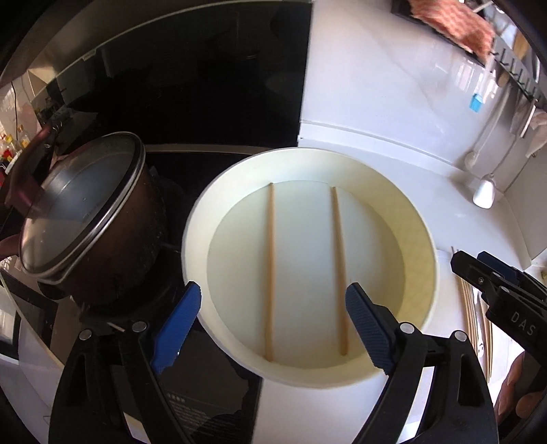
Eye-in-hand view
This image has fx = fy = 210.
Input: Need the camera-distance difference: the spot at (x=293, y=213) minus the spot at (x=338, y=357). (Unit: centimeters) Roughly is fine.
Output: Looks like 10 cm.
Input: How far back from the lens is the round white bowl @ (x=308, y=152)? (Unit: centimeters) Roughly is fine.
Output: Roughly 28 cm from the viewpoint.
Input: Does the black stove @ (x=219, y=381) lie beyond 11 cm of the camera? Yes or no?
Output: Yes.
Input: The spot at (x=255, y=261) or the spot at (x=394, y=83), farther from camera?
Output: The spot at (x=394, y=83) is the farther one.
